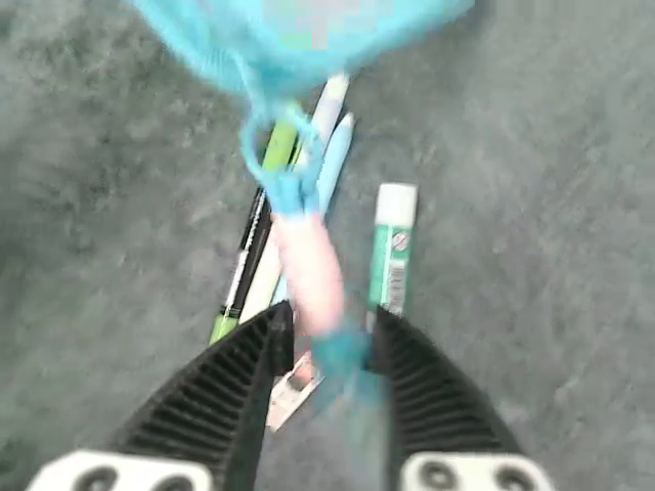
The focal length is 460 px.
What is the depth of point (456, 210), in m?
0.27
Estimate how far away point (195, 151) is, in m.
0.25
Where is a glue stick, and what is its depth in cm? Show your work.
Location: (392, 250)
Endpoints: (373, 245), (411, 249)
Span in the image = √((411 − 373)² + (249 − 245)²) = 38 px
Actual span ≈ 2.3 cm
Depth = focal length × actual span ÷ span in the image = 460 × 2.3 ÷ 38 = 27.8 cm
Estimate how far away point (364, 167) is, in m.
0.27
